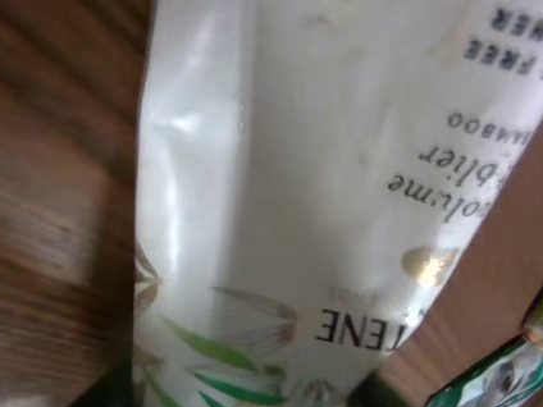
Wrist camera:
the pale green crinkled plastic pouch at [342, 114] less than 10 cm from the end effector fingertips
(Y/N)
Y

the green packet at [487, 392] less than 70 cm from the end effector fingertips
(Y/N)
Y

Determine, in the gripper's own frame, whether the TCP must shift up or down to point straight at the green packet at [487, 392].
down

